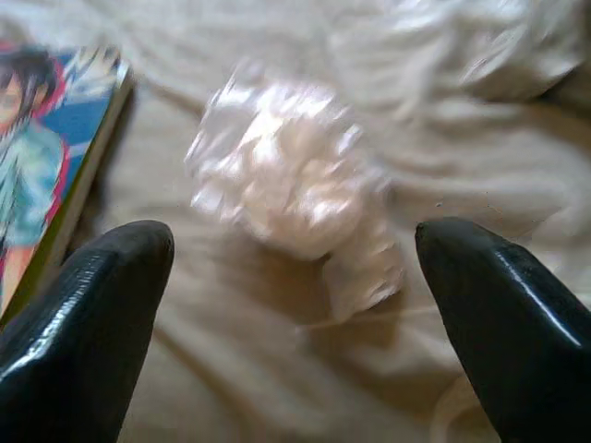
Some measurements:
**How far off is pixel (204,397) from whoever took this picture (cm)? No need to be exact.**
Close to 15 centimeters.

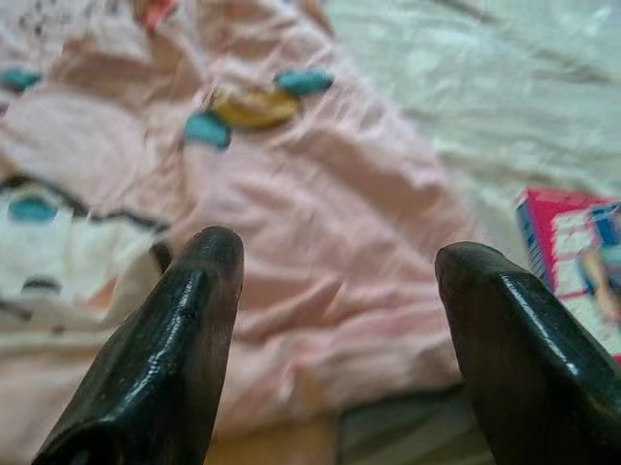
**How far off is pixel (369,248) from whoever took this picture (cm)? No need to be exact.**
Close to 24 centimeters.

